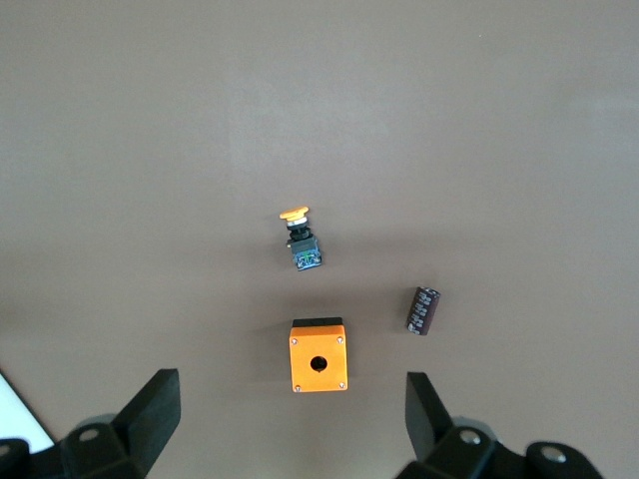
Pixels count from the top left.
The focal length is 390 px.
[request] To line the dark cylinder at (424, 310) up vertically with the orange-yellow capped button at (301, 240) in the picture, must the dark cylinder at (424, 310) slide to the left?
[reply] yes
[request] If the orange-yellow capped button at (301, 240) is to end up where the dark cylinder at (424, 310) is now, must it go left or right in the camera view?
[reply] right
